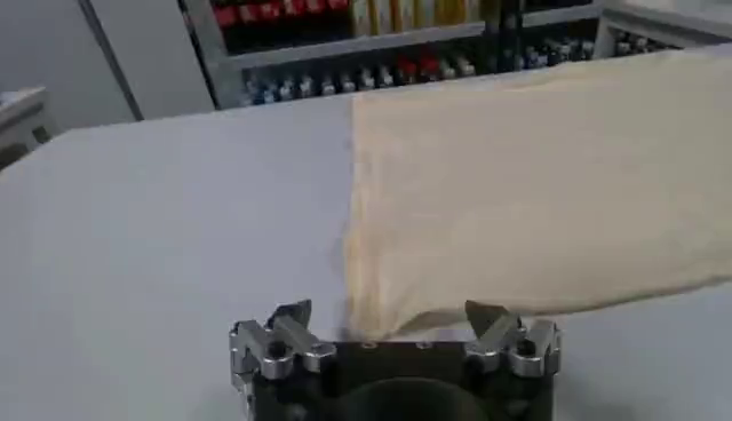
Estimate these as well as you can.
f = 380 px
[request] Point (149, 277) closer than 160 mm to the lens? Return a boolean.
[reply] false
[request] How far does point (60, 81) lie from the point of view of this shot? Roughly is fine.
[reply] Depth: 1789 mm.
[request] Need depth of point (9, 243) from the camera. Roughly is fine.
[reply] Roughly 363 mm from the viewpoint.
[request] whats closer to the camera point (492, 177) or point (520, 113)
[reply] Point (492, 177) is in front.
